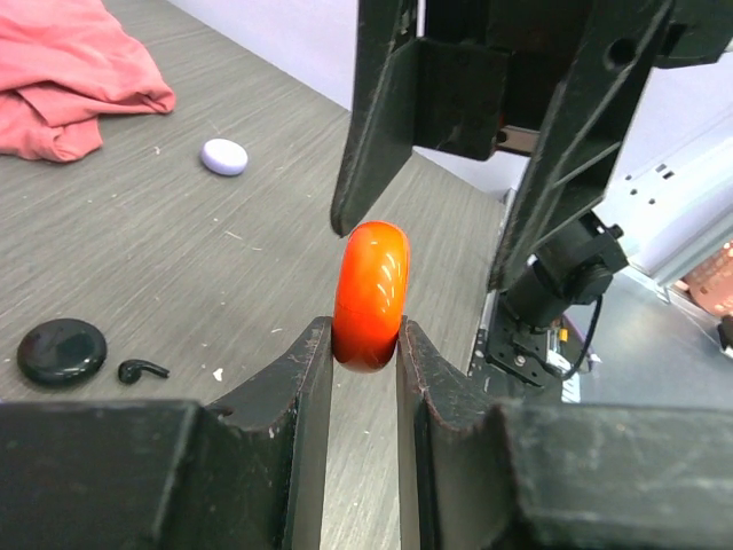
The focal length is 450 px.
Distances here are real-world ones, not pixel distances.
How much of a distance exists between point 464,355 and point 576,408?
43.4 cm

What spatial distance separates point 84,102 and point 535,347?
536 millimetres

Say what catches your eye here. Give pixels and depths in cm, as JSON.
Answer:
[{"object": "glossy red-orange round charging case", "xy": [369, 293], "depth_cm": 12.4}, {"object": "black earbud", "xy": [142, 366], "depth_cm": 30.5}]

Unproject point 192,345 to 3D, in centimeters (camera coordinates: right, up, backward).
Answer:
(-13.3, -5.3, -34.2)

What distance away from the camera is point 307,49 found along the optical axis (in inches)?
28.75

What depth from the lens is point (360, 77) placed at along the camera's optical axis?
0.16m

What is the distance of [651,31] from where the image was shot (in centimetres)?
12.8

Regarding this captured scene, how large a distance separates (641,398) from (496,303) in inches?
8.14

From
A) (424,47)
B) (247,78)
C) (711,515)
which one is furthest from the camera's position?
(247,78)

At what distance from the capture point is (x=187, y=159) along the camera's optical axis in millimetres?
482

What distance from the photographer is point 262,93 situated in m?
0.65

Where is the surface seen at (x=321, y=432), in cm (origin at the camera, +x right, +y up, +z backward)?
(-1.2, -4.1, -11.8)

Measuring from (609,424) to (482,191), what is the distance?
724 millimetres

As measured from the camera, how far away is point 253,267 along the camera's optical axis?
41.9 centimetres

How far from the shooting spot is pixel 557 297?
1.548 ft

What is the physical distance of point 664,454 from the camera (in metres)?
0.03

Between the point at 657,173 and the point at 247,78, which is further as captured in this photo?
the point at 247,78

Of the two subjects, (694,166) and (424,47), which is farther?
(694,166)
